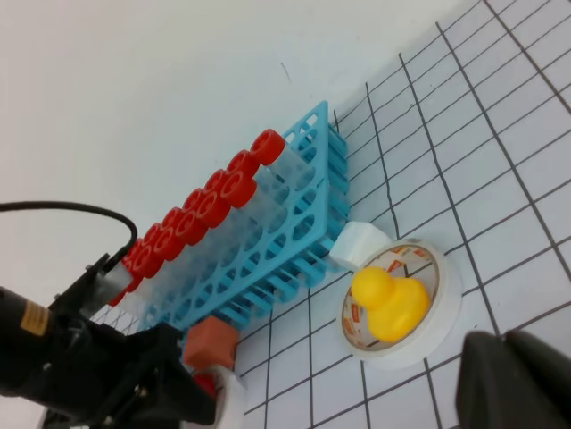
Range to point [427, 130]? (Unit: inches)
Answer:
about 20.1 inches
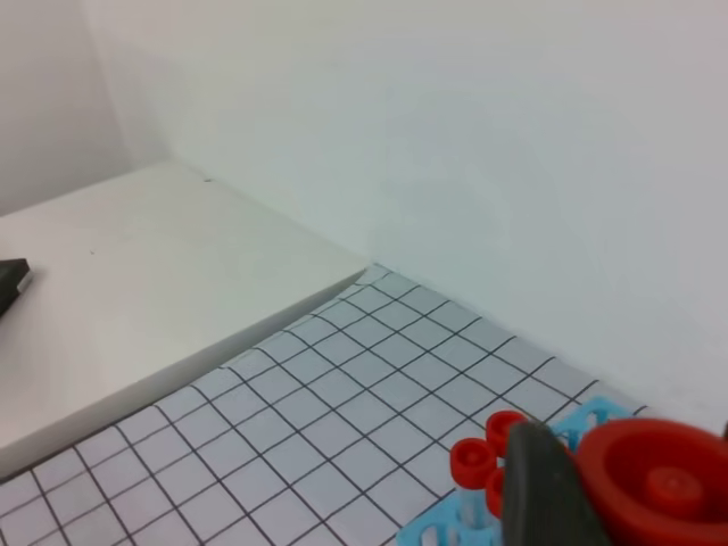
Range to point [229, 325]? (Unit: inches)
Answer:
about 33.4 inches
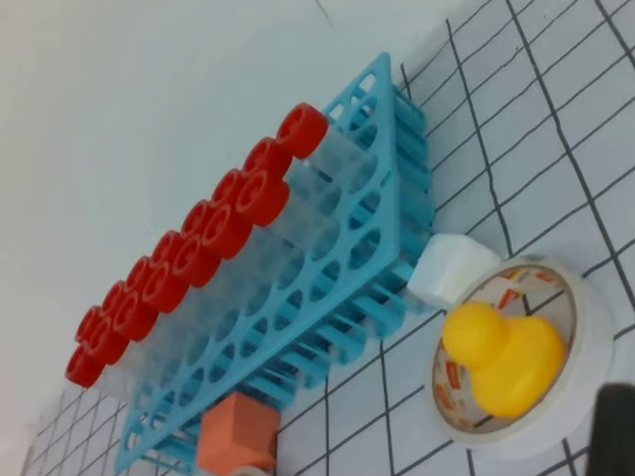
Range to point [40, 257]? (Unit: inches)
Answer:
about 32.9 inches
